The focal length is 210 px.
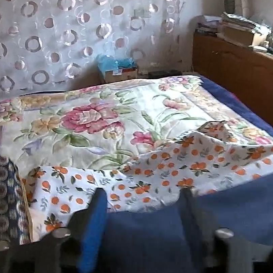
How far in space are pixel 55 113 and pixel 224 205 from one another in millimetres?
857

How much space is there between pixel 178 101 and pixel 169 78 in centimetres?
34.4

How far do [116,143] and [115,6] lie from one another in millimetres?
1412

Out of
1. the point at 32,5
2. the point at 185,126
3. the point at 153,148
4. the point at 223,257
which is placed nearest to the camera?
the point at 223,257

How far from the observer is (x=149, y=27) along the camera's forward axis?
1.741m

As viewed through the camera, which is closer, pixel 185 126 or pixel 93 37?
pixel 185 126

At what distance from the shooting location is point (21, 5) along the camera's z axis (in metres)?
1.260

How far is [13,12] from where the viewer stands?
1258mm

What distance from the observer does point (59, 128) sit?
31.90 inches

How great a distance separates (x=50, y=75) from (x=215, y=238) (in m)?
1.875

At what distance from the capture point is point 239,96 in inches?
63.03

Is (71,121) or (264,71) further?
(264,71)

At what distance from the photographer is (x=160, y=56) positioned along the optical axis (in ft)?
6.351

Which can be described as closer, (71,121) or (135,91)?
(71,121)

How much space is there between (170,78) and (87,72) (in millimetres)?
843

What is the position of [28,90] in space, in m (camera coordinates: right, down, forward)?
(-0.957, -0.417, 1.662)

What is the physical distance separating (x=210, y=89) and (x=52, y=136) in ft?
2.997

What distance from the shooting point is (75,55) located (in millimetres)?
1666

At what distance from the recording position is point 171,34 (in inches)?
72.69

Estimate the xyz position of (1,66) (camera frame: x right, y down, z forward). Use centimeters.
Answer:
(-116.4, -61.4, 146.1)

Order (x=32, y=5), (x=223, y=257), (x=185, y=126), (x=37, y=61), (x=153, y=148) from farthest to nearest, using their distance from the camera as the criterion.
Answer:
1. (x=37, y=61)
2. (x=32, y=5)
3. (x=185, y=126)
4. (x=153, y=148)
5. (x=223, y=257)

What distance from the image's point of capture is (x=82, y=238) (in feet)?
0.238

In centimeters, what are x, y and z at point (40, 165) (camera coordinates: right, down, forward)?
(-31.2, 9.0, 62.2)
